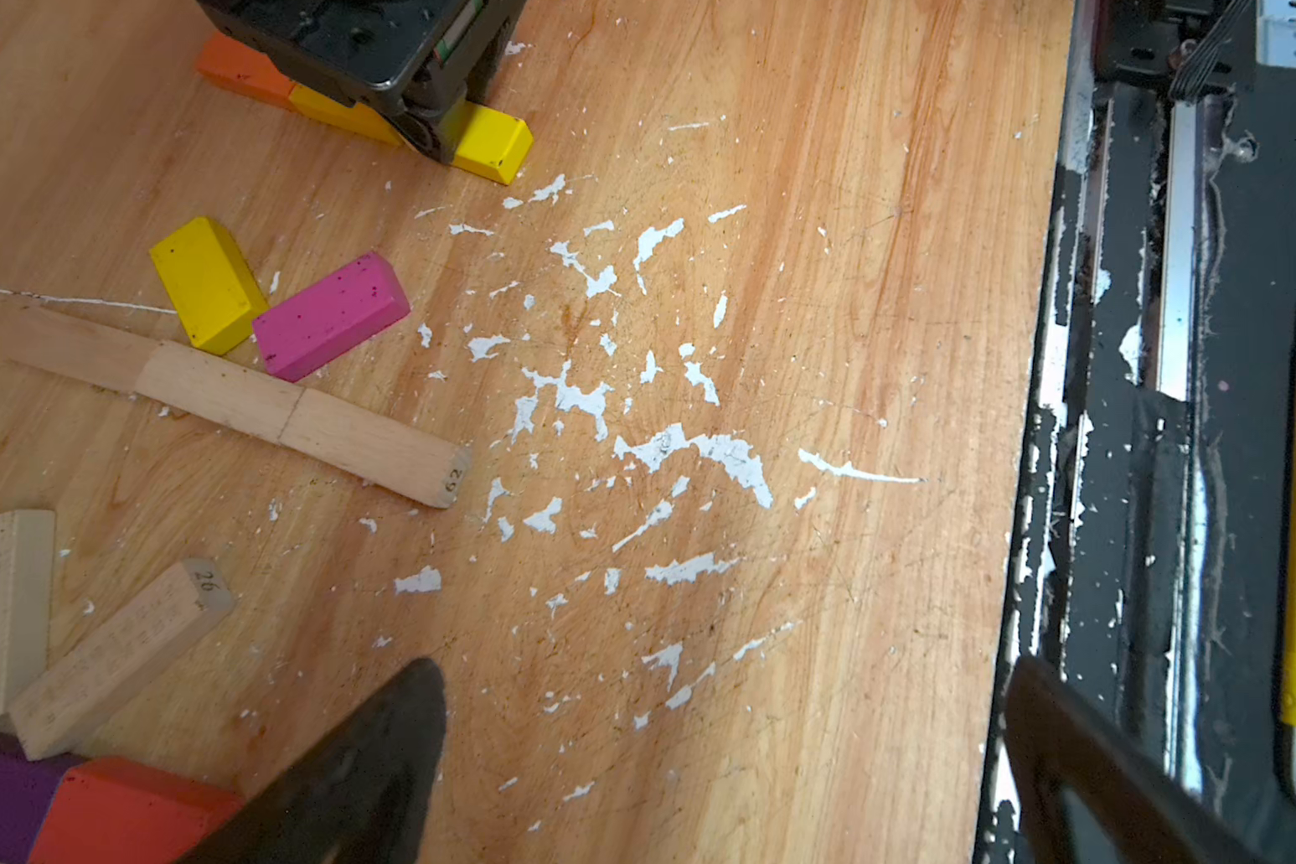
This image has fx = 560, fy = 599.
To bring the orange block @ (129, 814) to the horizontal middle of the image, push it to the right.
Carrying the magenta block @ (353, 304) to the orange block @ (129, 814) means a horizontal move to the left in the frame.
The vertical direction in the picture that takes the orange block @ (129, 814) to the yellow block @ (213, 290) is up.
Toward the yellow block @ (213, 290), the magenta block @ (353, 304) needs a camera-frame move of 2.7 in left, 0.3 in up and 0.3 in forward.
